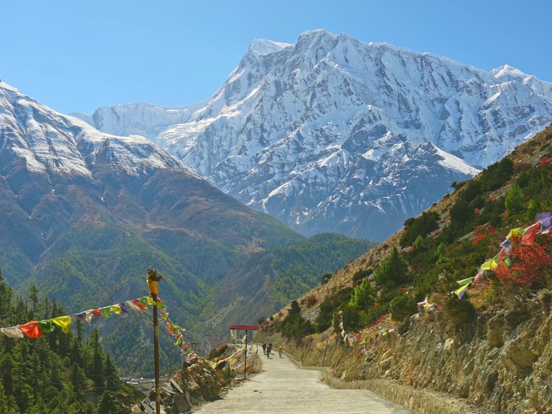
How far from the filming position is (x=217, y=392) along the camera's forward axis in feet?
72.7

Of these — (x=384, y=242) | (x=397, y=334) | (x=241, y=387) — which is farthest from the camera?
(x=384, y=242)

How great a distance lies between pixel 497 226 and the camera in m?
32.3

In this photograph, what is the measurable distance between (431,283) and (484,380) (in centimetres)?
929

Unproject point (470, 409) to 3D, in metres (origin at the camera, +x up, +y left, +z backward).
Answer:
(-3.99, -3.83, -11.82)

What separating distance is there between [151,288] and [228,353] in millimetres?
30177

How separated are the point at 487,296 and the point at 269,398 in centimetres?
931

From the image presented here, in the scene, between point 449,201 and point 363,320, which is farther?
point 449,201

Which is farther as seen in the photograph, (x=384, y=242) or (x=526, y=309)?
(x=384, y=242)

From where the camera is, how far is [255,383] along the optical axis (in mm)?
28426

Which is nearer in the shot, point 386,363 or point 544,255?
point 544,255

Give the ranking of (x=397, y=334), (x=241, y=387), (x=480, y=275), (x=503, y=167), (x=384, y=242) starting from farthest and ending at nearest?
(x=384, y=242) → (x=503, y=167) → (x=241, y=387) → (x=397, y=334) → (x=480, y=275)

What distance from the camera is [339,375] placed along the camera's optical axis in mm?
26903

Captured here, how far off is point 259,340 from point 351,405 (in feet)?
182

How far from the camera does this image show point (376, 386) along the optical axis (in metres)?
19.5

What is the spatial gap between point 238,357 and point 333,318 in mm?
6736

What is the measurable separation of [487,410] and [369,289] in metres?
27.1

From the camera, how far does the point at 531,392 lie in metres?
10.4

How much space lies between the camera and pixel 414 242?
155 ft

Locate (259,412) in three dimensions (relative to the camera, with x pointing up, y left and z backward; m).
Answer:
(-5.57, 0.45, -16.21)

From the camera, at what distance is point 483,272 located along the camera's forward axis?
15.6m

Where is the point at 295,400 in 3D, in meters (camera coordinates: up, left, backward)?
(-6.10, -0.62, -18.89)

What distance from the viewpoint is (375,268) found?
5053 cm
